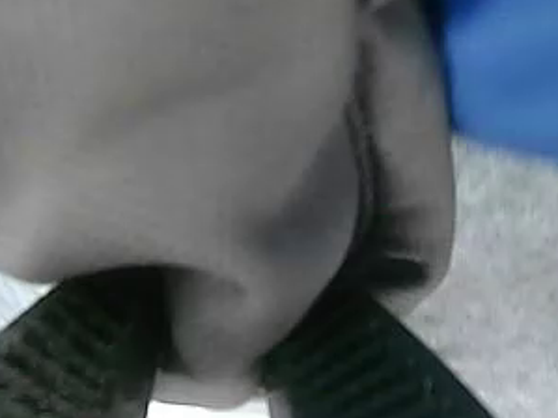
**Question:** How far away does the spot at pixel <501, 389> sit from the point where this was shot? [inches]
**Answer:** Approximately 9.6 in

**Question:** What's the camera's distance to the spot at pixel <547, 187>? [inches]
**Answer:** Approximately 7.0 in

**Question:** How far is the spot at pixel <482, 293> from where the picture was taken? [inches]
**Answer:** Approximately 8.2 in

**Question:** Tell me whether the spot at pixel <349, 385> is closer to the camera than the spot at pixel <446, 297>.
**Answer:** Yes

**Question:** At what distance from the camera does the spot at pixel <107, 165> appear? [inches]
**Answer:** Approximately 4.0 in

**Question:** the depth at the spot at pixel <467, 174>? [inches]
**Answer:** Approximately 6.9 in

